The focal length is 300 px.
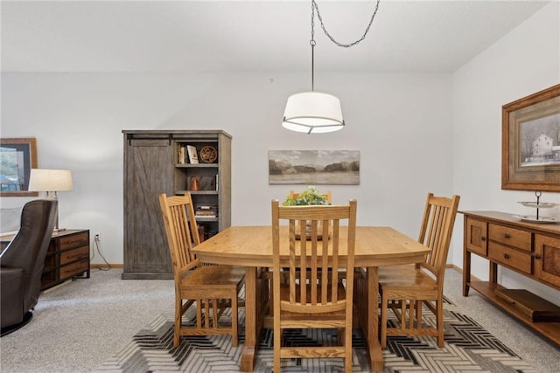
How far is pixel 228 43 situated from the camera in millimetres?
3215

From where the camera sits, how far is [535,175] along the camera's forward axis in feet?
8.60

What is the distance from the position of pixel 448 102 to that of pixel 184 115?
363 cm

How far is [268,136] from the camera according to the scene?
409 cm

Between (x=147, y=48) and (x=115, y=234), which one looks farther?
(x=115, y=234)

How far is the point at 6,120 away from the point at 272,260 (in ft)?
15.3

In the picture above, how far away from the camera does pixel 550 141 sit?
8.21ft

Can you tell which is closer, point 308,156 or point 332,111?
point 332,111

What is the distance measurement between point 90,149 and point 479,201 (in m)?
5.05

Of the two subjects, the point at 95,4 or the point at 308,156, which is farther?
the point at 308,156

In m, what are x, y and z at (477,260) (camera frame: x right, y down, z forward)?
(2.33, 0.88, 3.49)

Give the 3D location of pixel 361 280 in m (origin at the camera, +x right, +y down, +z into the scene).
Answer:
(0.63, 0.73, 2.27)

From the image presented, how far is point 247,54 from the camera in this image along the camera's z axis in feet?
11.5

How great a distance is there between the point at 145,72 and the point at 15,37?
53.0 inches

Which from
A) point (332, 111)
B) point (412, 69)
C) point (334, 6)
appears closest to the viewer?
point (332, 111)

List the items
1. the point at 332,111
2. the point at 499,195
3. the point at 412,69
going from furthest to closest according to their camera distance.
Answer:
the point at 412,69, the point at 499,195, the point at 332,111

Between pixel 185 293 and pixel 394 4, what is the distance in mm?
2820

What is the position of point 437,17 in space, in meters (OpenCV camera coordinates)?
(1.43, -1.54, 2.68)

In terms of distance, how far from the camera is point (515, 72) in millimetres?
2895

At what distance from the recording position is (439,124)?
4039 mm

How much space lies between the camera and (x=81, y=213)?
13.6 ft

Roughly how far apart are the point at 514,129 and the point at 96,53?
4.61 meters

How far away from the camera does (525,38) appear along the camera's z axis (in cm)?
278
